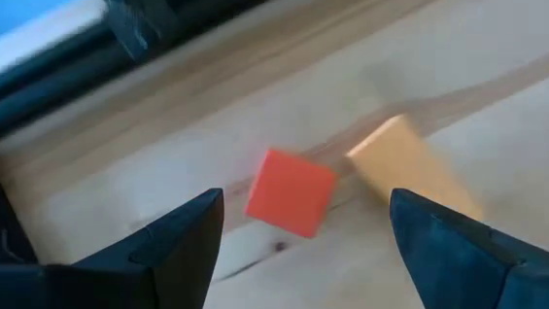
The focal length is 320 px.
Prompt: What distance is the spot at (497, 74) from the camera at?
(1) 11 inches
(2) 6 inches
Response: 2

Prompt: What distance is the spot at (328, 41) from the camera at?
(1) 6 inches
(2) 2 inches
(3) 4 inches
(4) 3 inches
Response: 1

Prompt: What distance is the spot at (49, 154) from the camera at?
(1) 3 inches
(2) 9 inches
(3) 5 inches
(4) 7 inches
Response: 4

